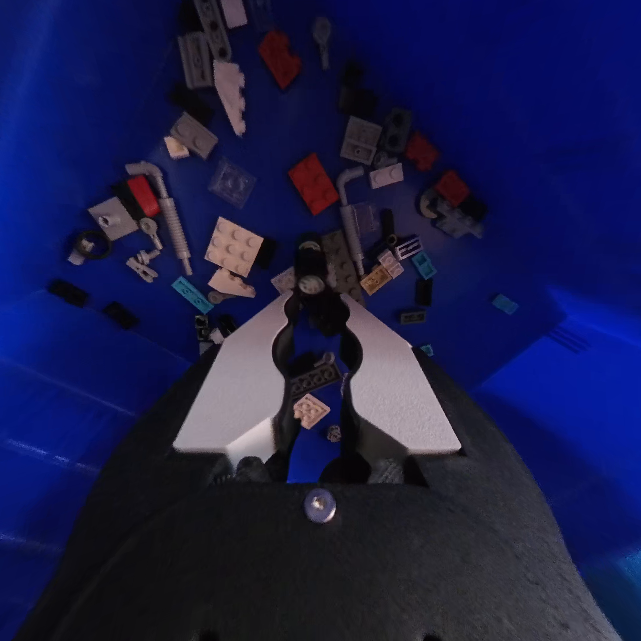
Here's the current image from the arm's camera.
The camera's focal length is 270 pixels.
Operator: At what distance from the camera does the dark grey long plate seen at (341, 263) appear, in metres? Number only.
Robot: 0.150
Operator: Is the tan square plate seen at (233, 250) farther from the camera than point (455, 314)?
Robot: No
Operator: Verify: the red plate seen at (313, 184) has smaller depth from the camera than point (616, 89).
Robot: No
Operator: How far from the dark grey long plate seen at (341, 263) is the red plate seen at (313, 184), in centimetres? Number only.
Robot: 4.3
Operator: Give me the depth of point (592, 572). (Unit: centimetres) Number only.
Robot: 12.7
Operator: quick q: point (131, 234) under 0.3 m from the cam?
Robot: Yes
